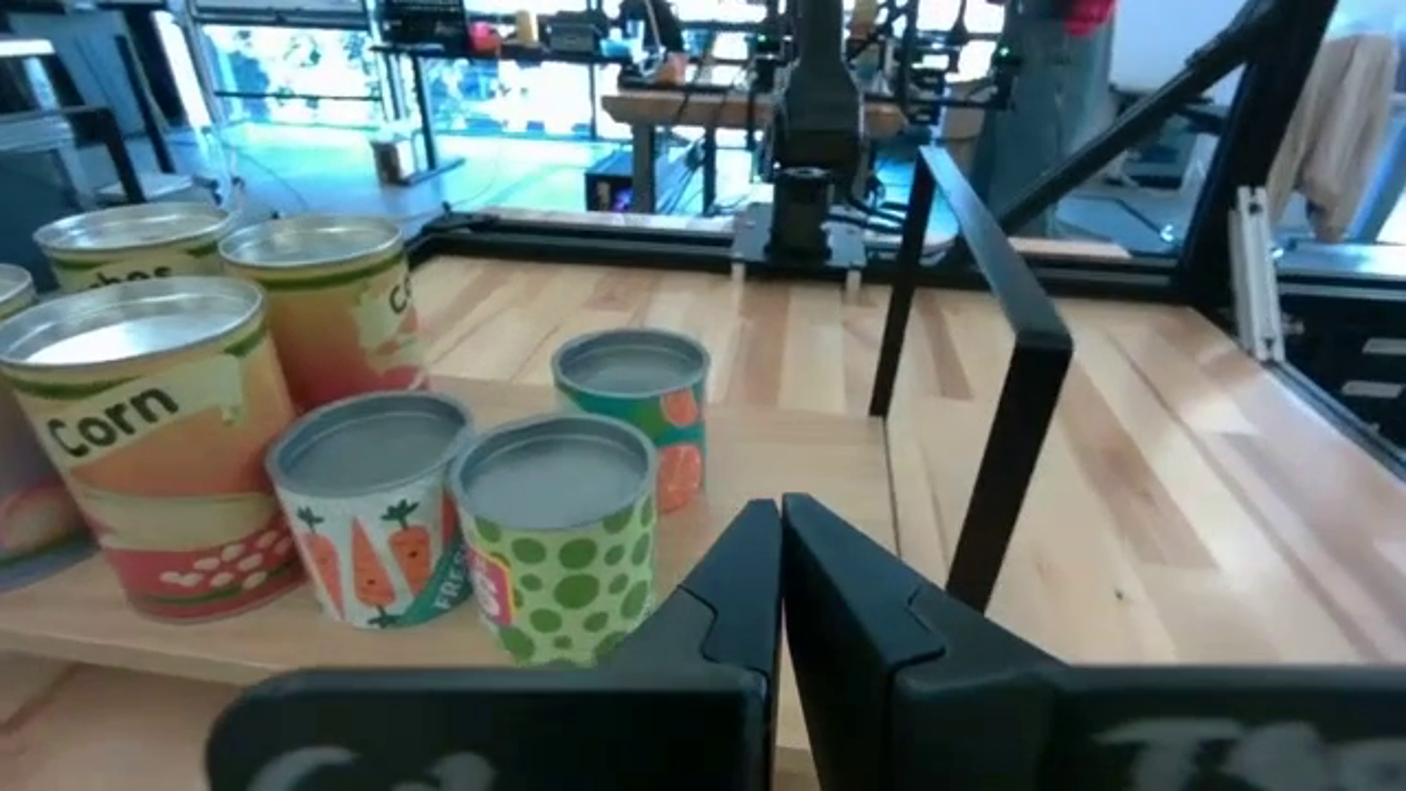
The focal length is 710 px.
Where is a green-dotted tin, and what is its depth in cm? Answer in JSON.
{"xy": [554, 473], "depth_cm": 24.3}
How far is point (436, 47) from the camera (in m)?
3.428
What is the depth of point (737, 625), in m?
0.066
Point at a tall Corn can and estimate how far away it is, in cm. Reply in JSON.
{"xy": [139, 363], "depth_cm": 20.1}
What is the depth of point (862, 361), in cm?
53.4
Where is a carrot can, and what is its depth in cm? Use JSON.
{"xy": [359, 462], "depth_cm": 24.7}
